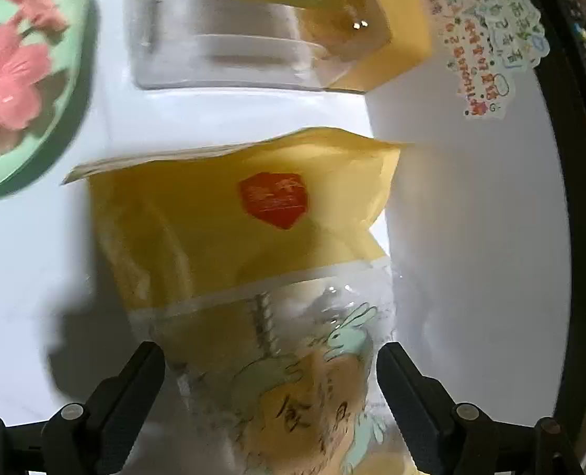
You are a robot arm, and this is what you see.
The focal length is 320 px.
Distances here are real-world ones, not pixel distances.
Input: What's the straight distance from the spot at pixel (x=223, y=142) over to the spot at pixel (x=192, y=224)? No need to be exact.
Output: ~0.06 metres
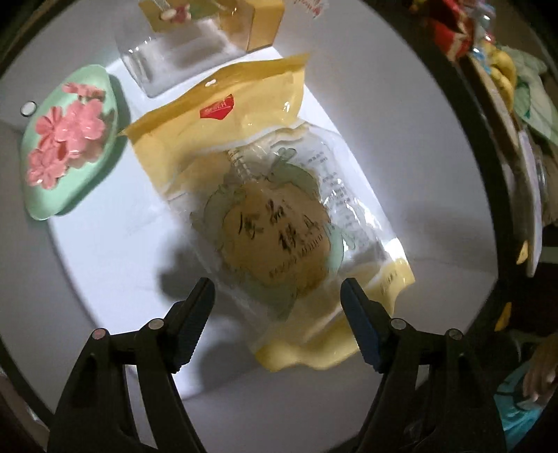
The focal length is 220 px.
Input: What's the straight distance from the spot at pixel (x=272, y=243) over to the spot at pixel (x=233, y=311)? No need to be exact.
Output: ~0.07 metres
